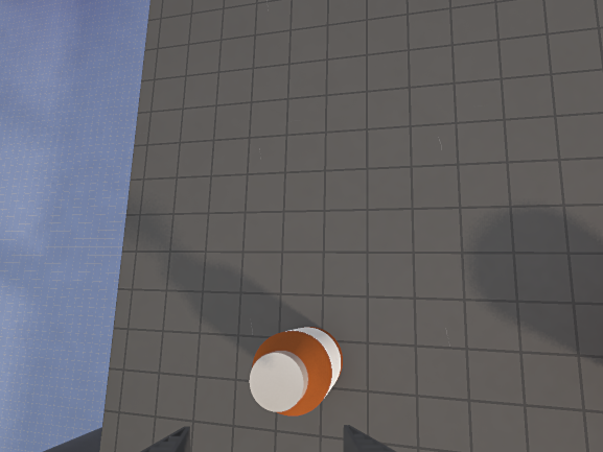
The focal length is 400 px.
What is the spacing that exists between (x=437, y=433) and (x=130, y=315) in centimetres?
26.7

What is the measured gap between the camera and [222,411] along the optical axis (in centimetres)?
32.3

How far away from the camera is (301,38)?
37.6 cm

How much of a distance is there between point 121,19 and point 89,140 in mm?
420

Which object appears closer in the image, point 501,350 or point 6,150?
point 501,350

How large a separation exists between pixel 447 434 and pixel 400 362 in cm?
5.6

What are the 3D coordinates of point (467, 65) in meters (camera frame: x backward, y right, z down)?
(-0.339, 0.136, -0.132)

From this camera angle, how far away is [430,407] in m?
0.295

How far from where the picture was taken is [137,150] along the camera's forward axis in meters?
0.389

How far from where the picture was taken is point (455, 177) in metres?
0.323

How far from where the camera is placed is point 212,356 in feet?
1.095

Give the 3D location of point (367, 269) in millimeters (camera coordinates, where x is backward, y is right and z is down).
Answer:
(-323, 52, 35)

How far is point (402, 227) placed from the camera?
32.4 cm

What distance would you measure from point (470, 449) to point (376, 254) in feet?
0.489

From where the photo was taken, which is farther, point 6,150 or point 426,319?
point 6,150

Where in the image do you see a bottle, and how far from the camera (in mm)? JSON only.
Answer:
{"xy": [295, 370], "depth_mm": 215}

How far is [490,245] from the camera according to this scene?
308 millimetres
